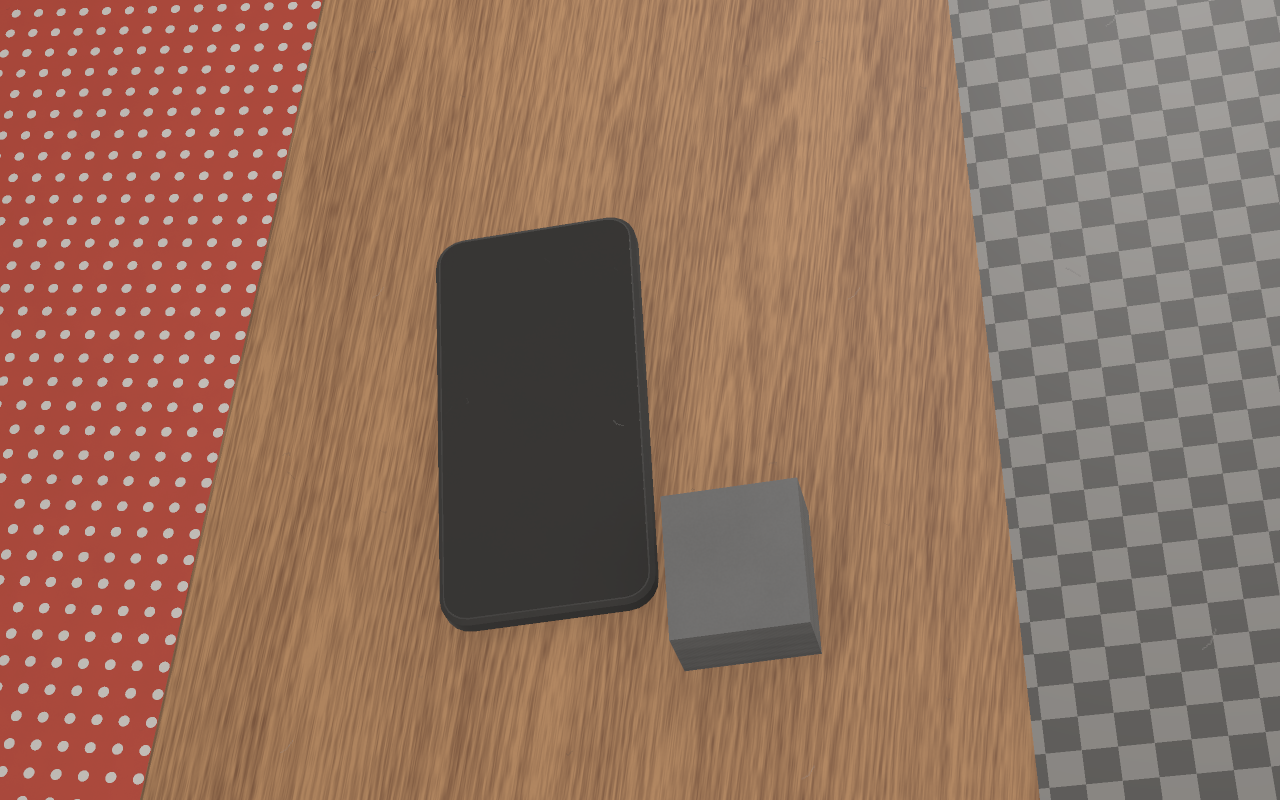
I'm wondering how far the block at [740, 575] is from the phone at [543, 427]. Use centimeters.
9.7 cm
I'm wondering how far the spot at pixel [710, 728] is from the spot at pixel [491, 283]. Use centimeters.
18.1 cm
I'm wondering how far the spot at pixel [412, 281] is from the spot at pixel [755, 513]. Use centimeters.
17.1 cm
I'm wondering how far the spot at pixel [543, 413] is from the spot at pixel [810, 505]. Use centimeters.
9.6 cm
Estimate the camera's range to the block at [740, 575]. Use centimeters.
73.6 cm
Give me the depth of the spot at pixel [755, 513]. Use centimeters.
74.5 cm
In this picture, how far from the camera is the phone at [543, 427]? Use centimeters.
79.5 cm
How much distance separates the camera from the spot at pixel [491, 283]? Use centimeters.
82.7 cm
